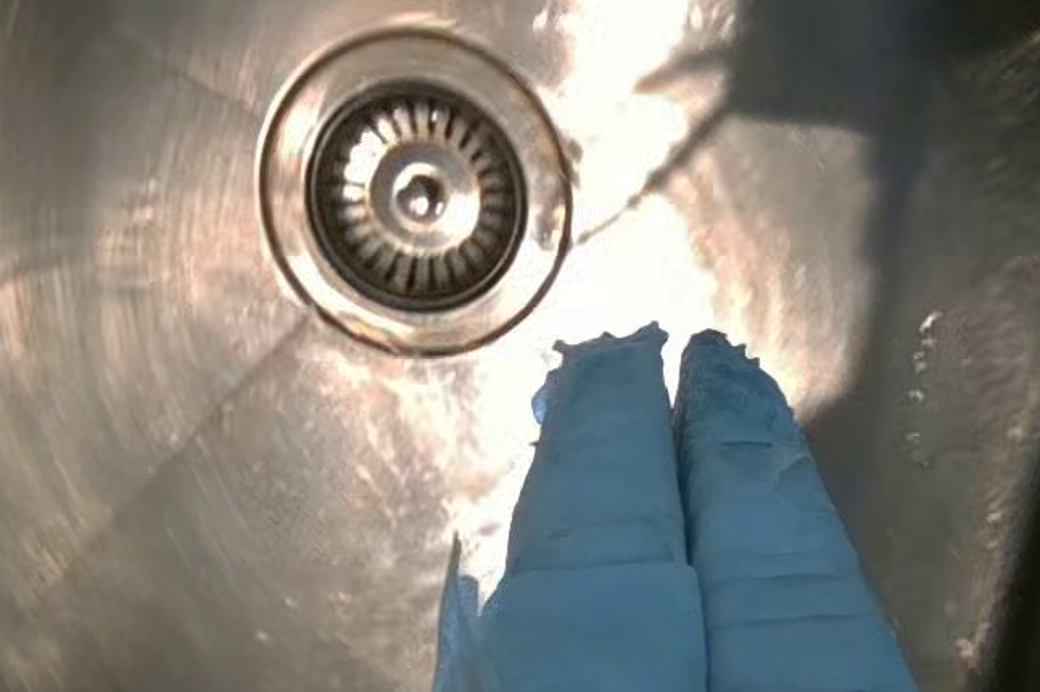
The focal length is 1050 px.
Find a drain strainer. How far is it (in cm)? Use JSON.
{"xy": [411, 176], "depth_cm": 39.4}
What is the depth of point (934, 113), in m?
0.36
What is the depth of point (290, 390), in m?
0.42
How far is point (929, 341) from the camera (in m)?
0.38
